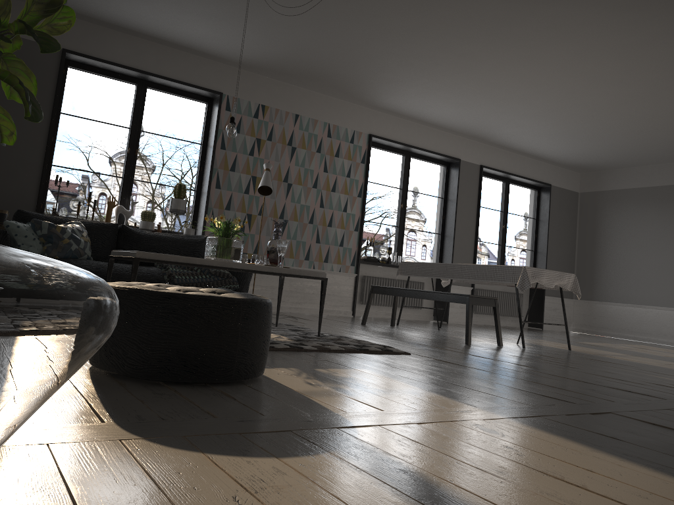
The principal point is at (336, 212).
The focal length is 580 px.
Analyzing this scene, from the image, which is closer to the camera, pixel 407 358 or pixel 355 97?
pixel 407 358

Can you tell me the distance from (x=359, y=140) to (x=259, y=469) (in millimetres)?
7225

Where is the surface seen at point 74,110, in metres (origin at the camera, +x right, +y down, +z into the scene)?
(-15.84, -6.15, 35.07)

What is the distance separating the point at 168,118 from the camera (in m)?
38.2

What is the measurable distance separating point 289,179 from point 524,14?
3.63 metres

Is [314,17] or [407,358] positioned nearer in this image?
[407,358]

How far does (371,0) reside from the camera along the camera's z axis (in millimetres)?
5281

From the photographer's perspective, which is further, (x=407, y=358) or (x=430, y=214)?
(x=430, y=214)

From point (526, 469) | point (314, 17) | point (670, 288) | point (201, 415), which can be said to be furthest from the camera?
point (670, 288)

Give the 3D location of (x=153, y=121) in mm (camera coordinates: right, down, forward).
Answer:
(-11888, -5914, 37632)

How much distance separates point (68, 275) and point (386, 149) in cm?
846

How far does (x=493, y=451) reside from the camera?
1.66 metres

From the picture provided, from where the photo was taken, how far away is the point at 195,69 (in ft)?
23.1

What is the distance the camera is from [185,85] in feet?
22.8

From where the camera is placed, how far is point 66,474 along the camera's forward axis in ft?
3.78

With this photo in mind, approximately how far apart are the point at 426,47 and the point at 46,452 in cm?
562

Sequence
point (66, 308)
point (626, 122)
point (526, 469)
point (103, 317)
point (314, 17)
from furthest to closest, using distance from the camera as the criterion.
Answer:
point (626, 122)
point (314, 17)
point (526, 469)
point (103, 317)
point (66, 308)

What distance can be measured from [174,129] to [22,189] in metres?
33.7

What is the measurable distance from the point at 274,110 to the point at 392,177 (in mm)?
41003

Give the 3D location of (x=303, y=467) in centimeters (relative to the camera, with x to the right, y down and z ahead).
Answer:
(-8, 59, 134)

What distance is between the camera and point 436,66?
6.63m

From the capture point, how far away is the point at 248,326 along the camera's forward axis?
7.46 ft

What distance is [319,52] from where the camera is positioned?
21.6 feet
